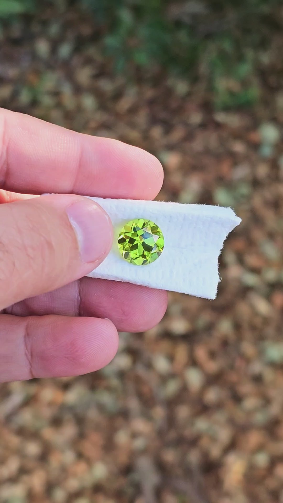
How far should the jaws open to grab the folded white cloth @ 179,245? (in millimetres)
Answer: 20mm
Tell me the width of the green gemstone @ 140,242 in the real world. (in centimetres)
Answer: 1cm
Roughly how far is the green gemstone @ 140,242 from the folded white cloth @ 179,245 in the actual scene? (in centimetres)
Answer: 1cm
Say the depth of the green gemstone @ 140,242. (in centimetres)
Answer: 15cm
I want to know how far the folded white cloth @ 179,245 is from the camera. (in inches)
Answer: 6in
